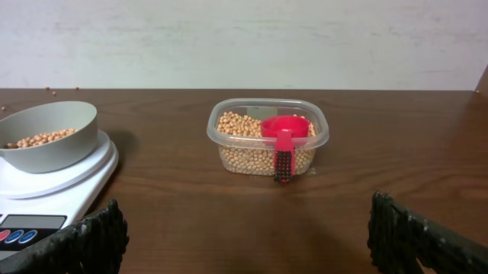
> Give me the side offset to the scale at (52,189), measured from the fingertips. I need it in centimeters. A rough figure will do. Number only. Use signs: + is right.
-22
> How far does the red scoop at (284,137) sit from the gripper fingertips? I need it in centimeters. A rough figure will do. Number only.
22
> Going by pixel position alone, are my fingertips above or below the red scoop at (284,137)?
below
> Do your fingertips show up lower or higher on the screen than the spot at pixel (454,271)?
higher
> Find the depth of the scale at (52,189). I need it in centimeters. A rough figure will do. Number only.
29
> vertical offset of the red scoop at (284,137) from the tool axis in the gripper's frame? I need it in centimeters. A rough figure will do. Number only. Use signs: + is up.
-6
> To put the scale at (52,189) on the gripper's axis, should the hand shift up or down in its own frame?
down
